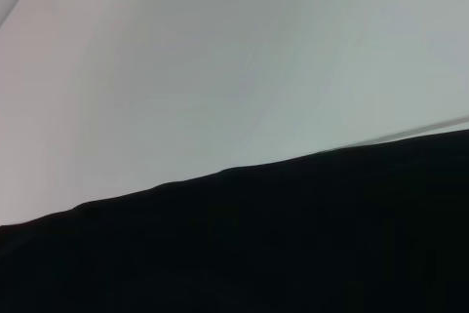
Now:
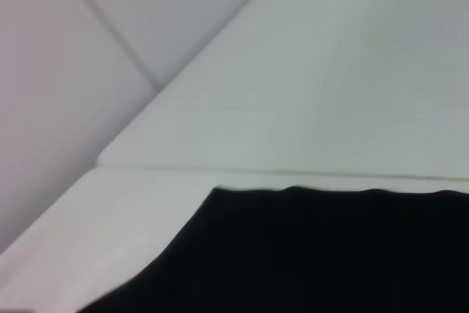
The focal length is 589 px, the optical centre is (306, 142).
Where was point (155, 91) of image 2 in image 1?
out of view
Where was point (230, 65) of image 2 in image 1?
out of view
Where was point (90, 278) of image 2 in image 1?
out of view
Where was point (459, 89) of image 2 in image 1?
[209, 85]
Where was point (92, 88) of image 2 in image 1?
out of view
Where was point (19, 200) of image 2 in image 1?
out of view
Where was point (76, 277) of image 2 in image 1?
out of view
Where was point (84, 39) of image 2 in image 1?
out of view
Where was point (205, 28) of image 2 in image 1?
out of view
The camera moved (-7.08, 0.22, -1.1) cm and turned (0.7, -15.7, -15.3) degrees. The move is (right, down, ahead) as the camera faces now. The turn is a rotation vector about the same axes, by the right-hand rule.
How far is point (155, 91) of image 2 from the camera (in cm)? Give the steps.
Match in image 1: out of view, so can't triangulate
Depth by eye ≈ 102.8 cm
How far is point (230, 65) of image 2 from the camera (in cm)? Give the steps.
Match in image 1: out of view, so can't triangulate
Depth by eye ≈ 93.9 cm
